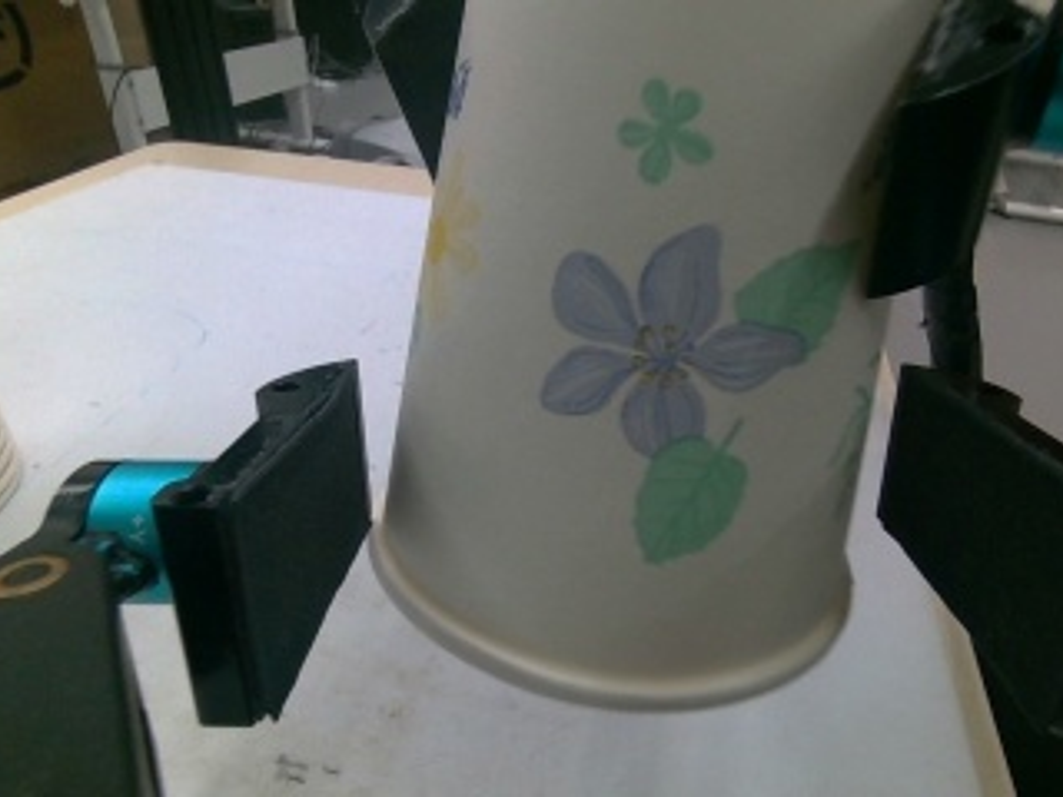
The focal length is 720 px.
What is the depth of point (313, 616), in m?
0.09
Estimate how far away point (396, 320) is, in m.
0.35
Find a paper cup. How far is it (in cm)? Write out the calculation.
Pixel: (606, 542)
Endpoints: (424, 303), (874, 368)
Span in the image = sqrt((874 - 424)^2 + (368 - 303)^2) = 455 px
True span ≈ 4.7 cm
Distance from the camera = focal length * true span / span in the image = 720 * 4.7 / 455 = 7.4 cm
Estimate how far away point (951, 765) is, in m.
0.18
